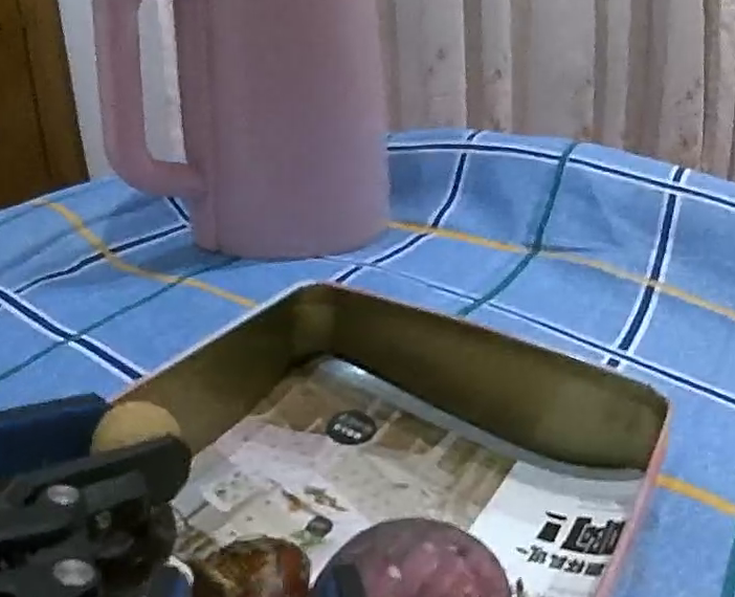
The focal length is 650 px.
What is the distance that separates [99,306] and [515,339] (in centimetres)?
23.3

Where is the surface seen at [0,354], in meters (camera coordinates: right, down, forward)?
(-0.187, 0.023, 0.290)

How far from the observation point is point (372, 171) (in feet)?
1.356

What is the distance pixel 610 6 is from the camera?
115.3 cm

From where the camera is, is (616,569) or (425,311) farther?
(425,311)

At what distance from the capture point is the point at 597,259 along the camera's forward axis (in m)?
0.377

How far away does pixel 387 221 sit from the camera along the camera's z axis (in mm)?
444

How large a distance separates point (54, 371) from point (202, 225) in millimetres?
162

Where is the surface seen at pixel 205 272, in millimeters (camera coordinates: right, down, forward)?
(-96, -17, 379)

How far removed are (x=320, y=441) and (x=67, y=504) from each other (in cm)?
12.9

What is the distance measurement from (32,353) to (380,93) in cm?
26.5

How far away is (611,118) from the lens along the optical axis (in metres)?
1.260

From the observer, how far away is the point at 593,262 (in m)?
0.375

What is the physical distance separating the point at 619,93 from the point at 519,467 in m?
1.234

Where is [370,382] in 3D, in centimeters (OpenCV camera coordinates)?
(0.1, 3.4, 26.0)

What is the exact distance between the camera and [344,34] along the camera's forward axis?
36.3 cm

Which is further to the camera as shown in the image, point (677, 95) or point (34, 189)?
point (677, 95)

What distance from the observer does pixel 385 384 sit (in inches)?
10.19

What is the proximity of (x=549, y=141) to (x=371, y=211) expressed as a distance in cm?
14.4

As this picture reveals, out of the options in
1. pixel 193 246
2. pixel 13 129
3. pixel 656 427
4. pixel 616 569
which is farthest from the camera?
pixel 13 129

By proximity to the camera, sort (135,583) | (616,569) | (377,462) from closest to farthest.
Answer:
(616,569), (135,583), (377,462)

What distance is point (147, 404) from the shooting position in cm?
16.7

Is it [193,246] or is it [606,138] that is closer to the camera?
[193,246]
